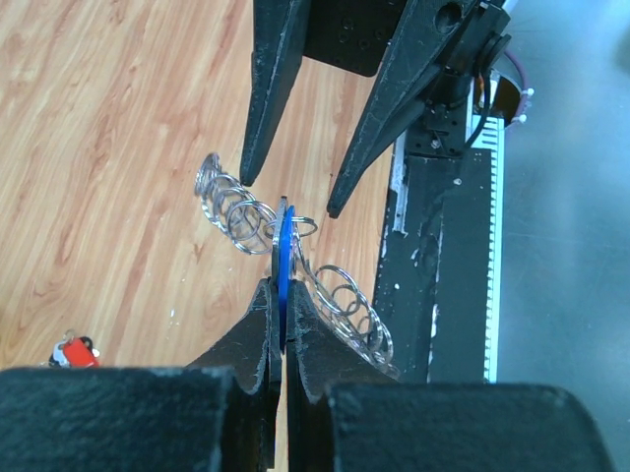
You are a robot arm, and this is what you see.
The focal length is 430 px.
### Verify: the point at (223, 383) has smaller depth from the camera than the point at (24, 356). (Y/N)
Y

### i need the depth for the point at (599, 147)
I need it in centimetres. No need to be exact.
Roughly 54 cm

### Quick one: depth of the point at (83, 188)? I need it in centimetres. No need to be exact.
Roughly 51 cm

